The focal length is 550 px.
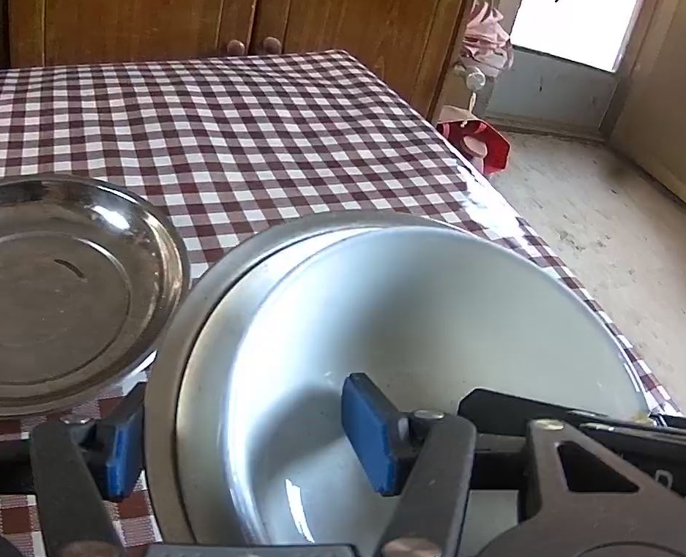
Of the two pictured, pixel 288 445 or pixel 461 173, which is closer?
pixel 288 445

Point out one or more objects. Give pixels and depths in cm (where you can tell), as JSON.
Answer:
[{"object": "steel basin", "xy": [168, 345]}, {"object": "checked counter", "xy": [184, 113], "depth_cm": 55.0}, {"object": "separate steel plate", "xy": [28, 294], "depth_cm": 31.9}, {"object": "white bowl", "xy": [433, 345], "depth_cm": 17.3}]

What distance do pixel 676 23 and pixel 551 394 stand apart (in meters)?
2.37

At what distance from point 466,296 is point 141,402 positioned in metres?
0.10

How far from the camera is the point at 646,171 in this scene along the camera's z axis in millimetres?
2114

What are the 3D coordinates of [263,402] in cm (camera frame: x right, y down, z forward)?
(-2.0, 3.2, 13.5)

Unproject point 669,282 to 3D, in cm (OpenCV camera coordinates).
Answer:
(103.8, 1.9, 149.8)

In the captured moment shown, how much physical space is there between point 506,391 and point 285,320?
3.28 inches

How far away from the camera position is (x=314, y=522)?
0.454ft

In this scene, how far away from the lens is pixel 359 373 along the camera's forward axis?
14.9cm

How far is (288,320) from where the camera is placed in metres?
0.14

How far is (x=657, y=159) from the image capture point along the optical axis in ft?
6.77

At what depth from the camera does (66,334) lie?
305mm

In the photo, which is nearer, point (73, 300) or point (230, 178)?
point (73, 300)

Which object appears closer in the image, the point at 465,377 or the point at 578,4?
the point at 465,377

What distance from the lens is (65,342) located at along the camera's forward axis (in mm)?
300

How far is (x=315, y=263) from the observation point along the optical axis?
14.0 centimetres
